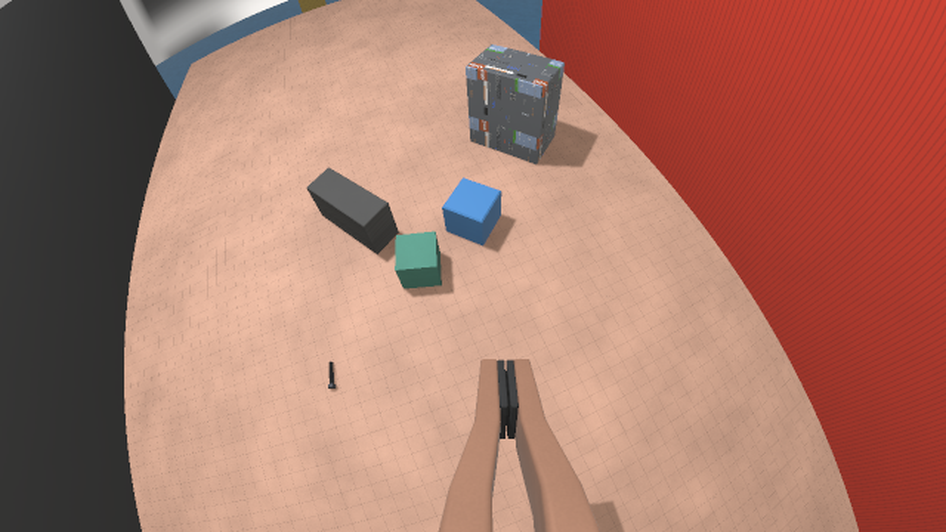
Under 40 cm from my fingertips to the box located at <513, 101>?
Yes
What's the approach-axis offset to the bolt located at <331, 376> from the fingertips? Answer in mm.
Approximately 107 mm
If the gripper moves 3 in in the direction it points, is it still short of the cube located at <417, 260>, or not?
Yes
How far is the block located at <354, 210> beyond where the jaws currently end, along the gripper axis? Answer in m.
Approximately 0.191 m
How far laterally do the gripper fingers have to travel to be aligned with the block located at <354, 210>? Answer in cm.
11.3 cm to the left
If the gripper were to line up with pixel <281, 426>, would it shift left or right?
Left
